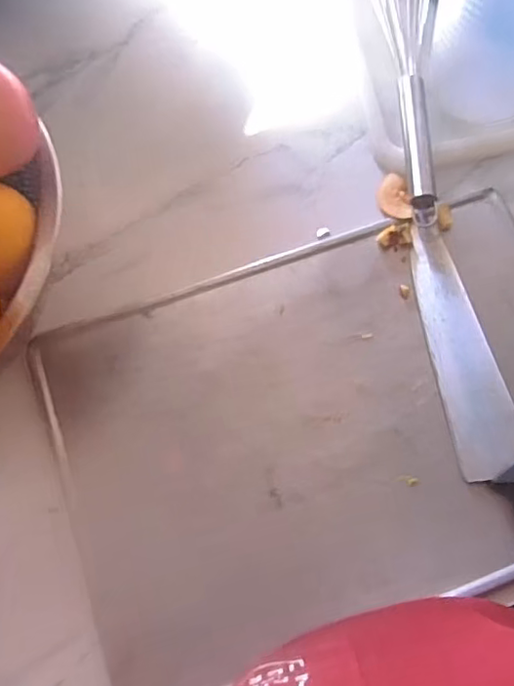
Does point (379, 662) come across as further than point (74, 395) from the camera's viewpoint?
No

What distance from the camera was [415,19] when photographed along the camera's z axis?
581 mm

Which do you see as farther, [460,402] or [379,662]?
[460,402]

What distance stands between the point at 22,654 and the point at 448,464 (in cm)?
36.1

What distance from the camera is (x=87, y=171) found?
596 mm

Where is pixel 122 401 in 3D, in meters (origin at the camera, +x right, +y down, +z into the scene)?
(-0.110, 0.051, 0.512)

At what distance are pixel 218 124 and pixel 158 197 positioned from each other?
0.321 feet

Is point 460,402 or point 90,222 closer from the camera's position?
point 460,402

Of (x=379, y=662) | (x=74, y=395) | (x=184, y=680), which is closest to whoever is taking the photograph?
(x=379, y=662)

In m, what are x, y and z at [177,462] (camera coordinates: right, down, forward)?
(-0.063, 0.101, 0.492)

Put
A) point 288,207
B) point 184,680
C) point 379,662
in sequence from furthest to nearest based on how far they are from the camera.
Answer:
point 288,207 → point 184,680 → point 379,662

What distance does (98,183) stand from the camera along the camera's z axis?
1.947ft

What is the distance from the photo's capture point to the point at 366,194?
1.828 feet

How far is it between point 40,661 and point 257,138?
0.495 m

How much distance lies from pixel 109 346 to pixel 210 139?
23.4 centimetres

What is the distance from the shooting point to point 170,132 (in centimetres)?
60.9

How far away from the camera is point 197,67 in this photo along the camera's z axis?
0.627m

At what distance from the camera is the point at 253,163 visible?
0.590m

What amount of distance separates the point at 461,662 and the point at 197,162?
49.5cm

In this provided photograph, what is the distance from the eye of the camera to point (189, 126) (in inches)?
23.97

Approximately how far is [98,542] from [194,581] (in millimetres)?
83

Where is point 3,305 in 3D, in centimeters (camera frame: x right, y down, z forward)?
(-17.2, -2.4, 43.7)

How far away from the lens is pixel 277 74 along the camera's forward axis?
24.25 inches
